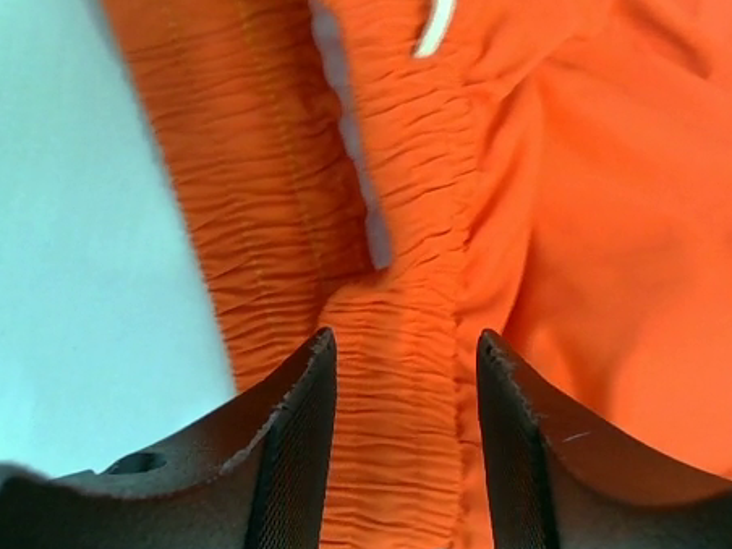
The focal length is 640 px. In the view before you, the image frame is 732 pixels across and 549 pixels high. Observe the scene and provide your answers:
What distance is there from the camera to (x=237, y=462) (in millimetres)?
74

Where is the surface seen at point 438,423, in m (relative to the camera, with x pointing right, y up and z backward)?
(0.021, -0.041, -0.177)

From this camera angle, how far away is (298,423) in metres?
0.103

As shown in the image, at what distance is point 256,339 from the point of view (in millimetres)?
182

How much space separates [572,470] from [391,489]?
11.4 cm

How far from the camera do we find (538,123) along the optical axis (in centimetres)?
20.9

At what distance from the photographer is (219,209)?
0.180 metres

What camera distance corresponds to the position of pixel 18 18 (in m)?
0.174

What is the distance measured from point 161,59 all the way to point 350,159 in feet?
0.187

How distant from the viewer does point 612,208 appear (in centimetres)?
22.5

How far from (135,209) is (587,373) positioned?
151 millimetres

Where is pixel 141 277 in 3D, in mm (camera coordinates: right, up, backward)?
(-64, 0, -185)

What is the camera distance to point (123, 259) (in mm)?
183

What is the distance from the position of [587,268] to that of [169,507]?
0.191 meters

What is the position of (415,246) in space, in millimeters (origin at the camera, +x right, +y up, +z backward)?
(14, 9, -174)

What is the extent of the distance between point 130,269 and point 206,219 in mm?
27

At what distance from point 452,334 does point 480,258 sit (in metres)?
0.028

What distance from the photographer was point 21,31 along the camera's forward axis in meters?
0.174
